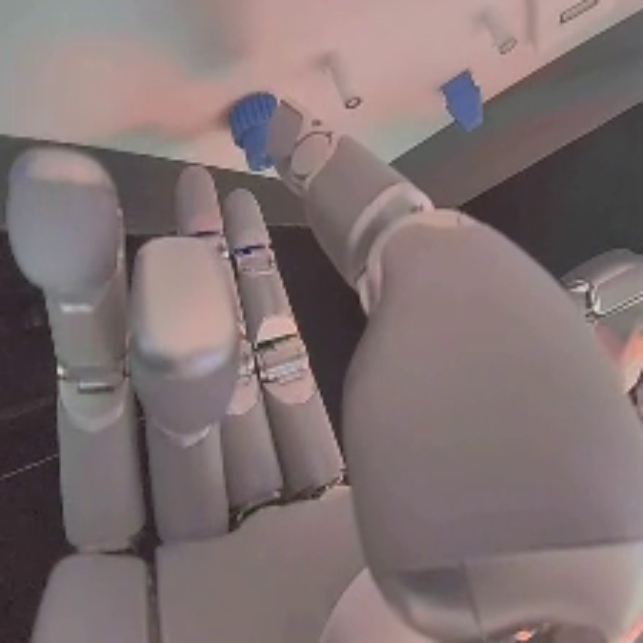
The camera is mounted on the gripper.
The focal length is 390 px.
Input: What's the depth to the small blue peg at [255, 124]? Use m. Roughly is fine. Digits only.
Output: 0.14
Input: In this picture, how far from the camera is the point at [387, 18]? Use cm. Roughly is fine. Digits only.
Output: 13
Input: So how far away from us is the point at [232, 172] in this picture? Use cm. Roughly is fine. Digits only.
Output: 20
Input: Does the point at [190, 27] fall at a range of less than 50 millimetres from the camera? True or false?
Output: false
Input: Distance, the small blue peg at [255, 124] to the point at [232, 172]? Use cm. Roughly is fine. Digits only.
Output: 6
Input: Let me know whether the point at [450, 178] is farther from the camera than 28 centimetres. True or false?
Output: true
